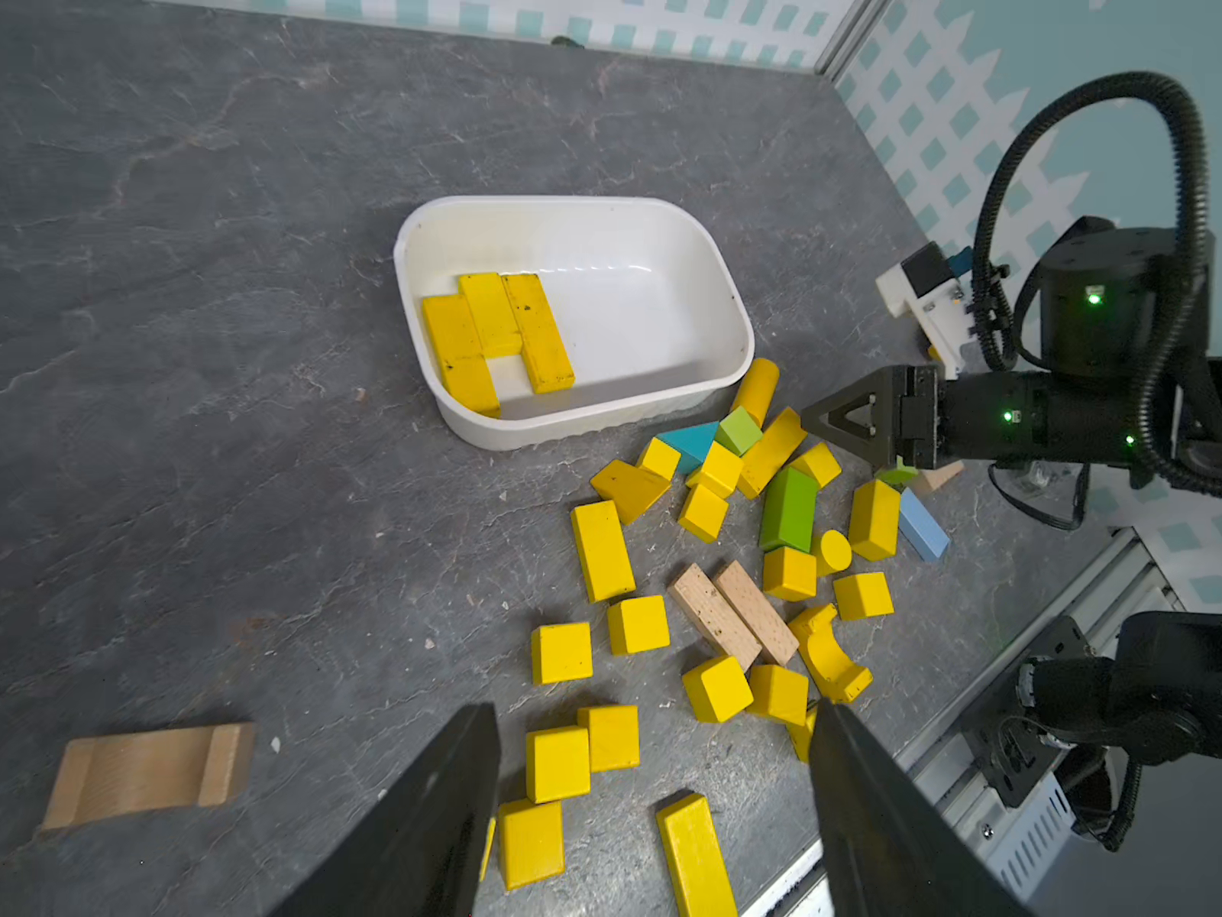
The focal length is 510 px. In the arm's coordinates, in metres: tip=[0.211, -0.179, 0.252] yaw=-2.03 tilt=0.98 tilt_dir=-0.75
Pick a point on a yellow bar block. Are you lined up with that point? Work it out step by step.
Yellow bar block: at (544, 351)
Going straight down, the gripper lands at: (487, 718)
Gap right in the image ≈ 0.008 m
Gap up in the image ≈ 0.227 m
Image right, in the arm's axes = (cos(yaw), sin(yaw)) = (cos(-2.03), sin(-2.03)) = (-0.443, -0.896)
Image up, in the arm's axes = (-sin(yaw), cos(yaw)) = (0.896, -0.443)
Move = gap right × image right + gap up × image up = 0.008 × (-0.443, -0.896) + 0.227 × (0.896, -0.443) = (0.200, -0.108) m
Goal = tip + move = (0.211, -0.179) + (0.200, -0.108) = (0.411, -0.287) m
Length of the move = √(0.200² + (-0.108)²) = 0.227 m
Lined up (within 0.02 m)? 0.227 ≥ 0.02, so no
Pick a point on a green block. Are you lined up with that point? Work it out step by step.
Green block: at (788, 517)
Going straight down, the gripper lands at: (487, 718)
Gap right in the image ≈ 0.206 m
Gap up in the image ≈ 0.130 m
Image right, in the arm's axes = (cos(yaw), sin(yaw)) = (cos(-2.03), sin(-2.03)) = (-0.443, -0.896)
Image up, in the arm's axes = (-sin(yaw), cos(yaw)) = (0.896, -0.443)
Move = gap right × image right + gap up × image up = 0.206 × (-0.443, -0.896) + 0.130 × (0.896, -0.443) = (0.025, -0.242) m
Goal = tip + move = (0.211, -0.179) + (0.025, -0.242) = (0.236, -0.421) m
Length of the move = √(0.025² + (-0.242)²) = 0.243 m
Lined up (within 0.02 m)? 0.243 ≥ 0.02, so no
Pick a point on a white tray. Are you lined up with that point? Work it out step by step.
White tray: at (625, 259)
Going straight down, the gripper lands at: (487, 718)
Gap right in the image ≈ 0.070 m
Gap up in the image ≈ 0.335 m
Image right, in the arm's axes = (cos(yaw), sin(yaw)) = (cos(-2.03), sin(-2.03)) = (-0.443, -0.896)
Image up, in the arm's axes = (-sin(yaw), cos(yaw)) = (0.896, -0.443)
Move = gap right × image right + gap up × image up = 0.070 × (-0.443, -0.896) + 0.335 × (0.896, -0.443) = (0.269, -0.211) m
Goal = tip + move = (0.211, -0.179) + (0.269, -0.211) = (0.480, -0.390) m
Length of the move = √(0.269² + (-0.211)²) = 0.342 m
Lined up (within 0.02 m)? 0.342 ≥ 0.02, so no
